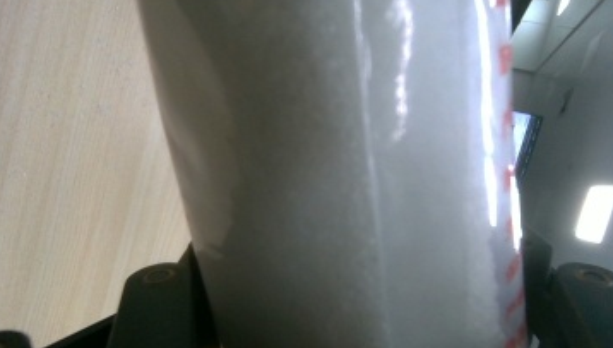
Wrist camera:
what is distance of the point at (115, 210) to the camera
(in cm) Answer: 22.5 cm
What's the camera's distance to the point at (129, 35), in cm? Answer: 20.2 cm
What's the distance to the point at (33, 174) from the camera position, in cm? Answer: 17.2 cm
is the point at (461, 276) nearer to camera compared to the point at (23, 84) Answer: yes
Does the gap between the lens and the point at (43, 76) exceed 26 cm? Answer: no
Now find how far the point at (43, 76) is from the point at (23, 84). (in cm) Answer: 1.0 cm
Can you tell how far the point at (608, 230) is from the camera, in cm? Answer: 254.6 cm
